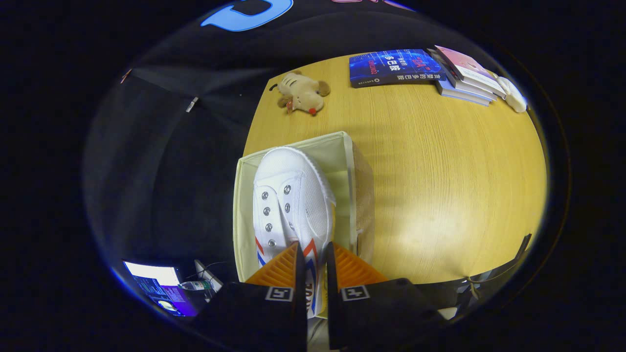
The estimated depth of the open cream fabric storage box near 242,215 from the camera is 9 inches.
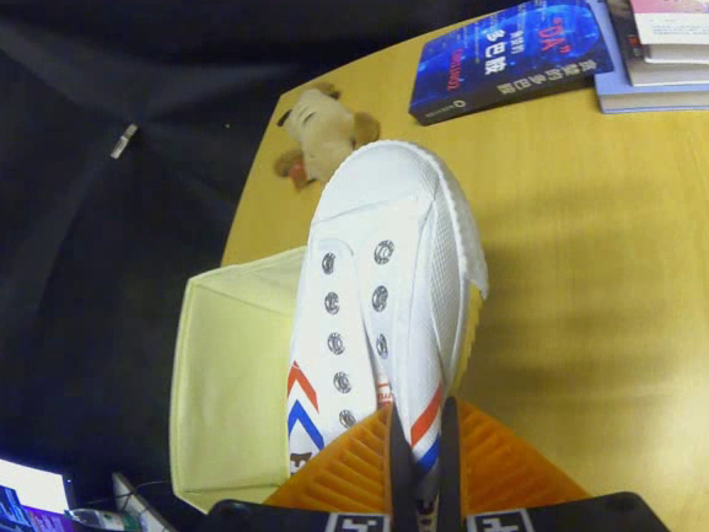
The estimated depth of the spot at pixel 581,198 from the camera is 13 inches.
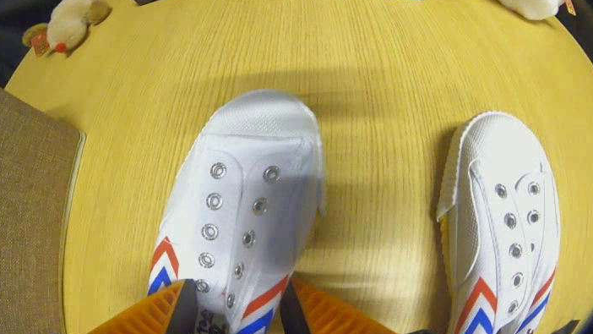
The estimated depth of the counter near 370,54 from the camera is 9 inches.
